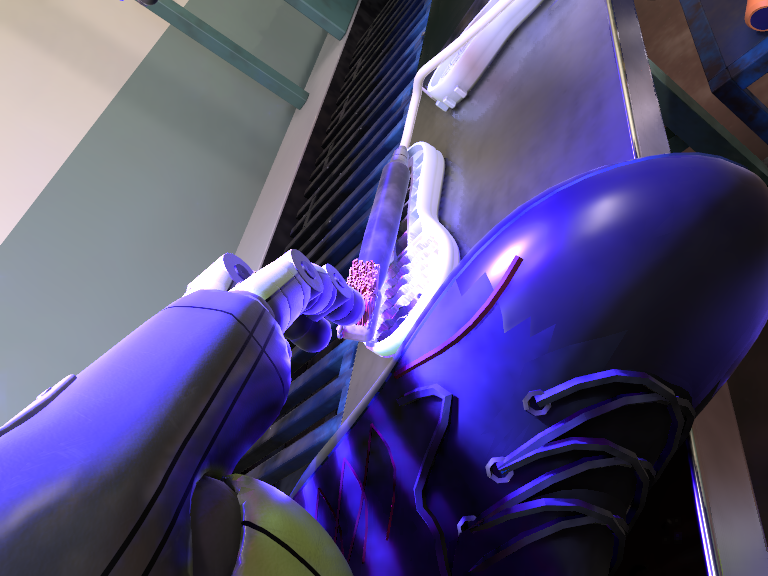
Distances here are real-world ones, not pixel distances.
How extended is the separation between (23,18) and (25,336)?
0.759 metres

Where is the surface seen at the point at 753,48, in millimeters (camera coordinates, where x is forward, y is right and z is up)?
(646, 376, 244)

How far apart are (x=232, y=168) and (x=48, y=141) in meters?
0.400

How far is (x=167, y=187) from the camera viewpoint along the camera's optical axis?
4.544 feet

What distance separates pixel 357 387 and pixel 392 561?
23.5cm

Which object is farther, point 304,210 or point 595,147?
point 304,210

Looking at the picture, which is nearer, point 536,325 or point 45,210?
point 536,325

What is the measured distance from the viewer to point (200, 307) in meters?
0.128

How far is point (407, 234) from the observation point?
425mm

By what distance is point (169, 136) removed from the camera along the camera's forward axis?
1.458 meters

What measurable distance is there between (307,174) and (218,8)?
3.387ft

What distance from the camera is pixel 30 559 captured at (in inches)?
2.69

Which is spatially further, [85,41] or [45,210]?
[85,41]

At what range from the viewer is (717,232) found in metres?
0.145

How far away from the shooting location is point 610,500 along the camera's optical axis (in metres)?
0.160

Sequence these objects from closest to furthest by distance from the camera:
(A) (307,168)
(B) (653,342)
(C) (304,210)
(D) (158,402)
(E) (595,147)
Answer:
(D) (158,402) → (B) (653,342) → (E) (595,147) → (C) (304,210) → (A) (307,168)

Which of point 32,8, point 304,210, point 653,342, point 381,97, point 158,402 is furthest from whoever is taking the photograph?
point 32,8

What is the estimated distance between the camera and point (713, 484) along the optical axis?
0.592 feet

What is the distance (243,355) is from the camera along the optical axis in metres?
0.120

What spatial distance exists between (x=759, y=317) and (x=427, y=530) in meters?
0.100

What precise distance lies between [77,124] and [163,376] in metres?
1.412

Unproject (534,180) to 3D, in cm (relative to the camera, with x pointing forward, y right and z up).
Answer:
(34.0, 8.1, 5.8)

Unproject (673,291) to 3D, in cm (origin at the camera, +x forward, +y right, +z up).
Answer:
(14.5, 6.6, -0.1)
